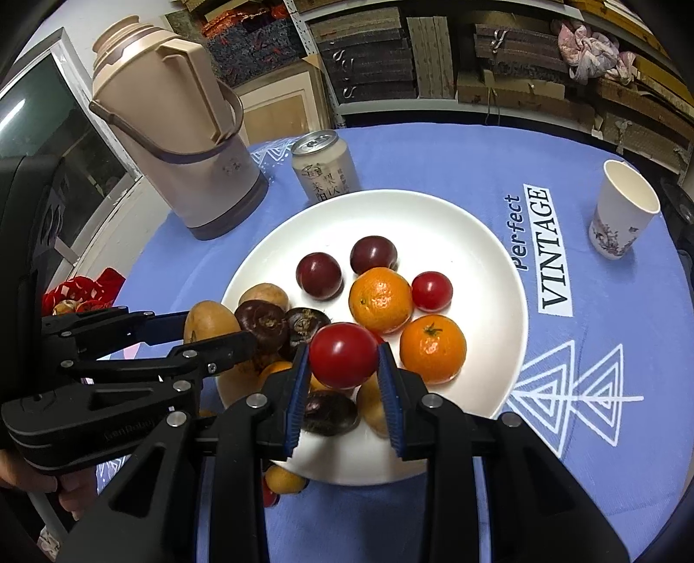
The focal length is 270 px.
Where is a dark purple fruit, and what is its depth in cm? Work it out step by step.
Location: (374, 251)
Edge pixels: (350, 258), (395, 249)
Span in pixels = sqrt((395 - 350)^2 + (258 - 249)^2) = 46 px
Physical span ≈ 3.8 cm
Depth = focal length * physical span / span in pixels = 270 * 3.8 / 46 = 22.3 cm
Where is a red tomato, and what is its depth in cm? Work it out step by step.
Location: (343, 351)
Edge pixels: (308, 354), (377, 356)
Span in pixels = sqrt((377 - 308)^2 + (356 - 354)^2) = 69 px
Physical span ≈ 2.8 cm
Depth = focal length * physical span / span in pixels = 270 * 2.8 / 69 = 11.0 cm
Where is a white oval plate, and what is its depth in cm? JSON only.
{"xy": [432, 233], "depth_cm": 23.4}
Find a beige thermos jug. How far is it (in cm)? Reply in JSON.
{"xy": [157, 92], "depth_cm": 18.8}
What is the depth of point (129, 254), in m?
0.98
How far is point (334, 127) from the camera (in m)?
1.10
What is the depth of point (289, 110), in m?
1.03
